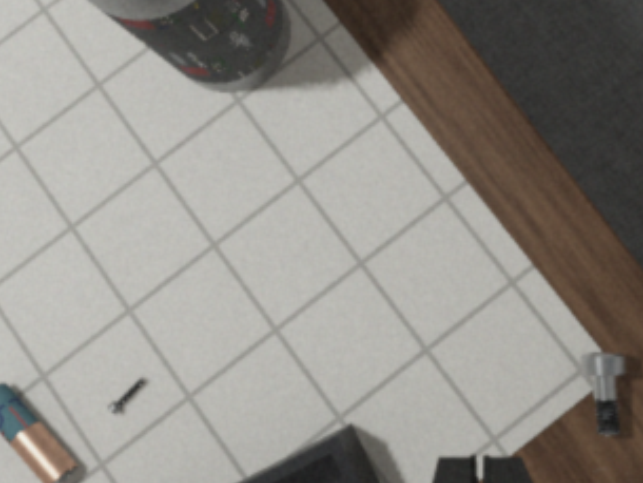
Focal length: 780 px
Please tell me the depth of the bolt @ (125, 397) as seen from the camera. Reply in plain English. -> The bolt @ (125, 397) appears at a camera distance of 363 mm.
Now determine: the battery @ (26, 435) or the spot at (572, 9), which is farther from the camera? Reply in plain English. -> Of the battery @ (26, 435) and the spot at (572, 9), the more distant from the viewpoint is the spot at (572, 9).
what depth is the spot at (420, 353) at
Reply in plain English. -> The distance between the camera and the spot at (420, 353) comes out to 341 mm.
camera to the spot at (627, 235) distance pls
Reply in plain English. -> The spot at (627, 235) lies at roughly 1066 mm from the camera.
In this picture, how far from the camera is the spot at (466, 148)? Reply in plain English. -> Measured from the camera, the spot at (466, 148) is 345 mm away.
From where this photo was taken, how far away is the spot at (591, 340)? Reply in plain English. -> The picture puts the spot at (591, 340) at a depth of 325 mm.
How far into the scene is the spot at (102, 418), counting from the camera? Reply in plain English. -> The camera depth at the spot at (102, 418) is 368 mm.
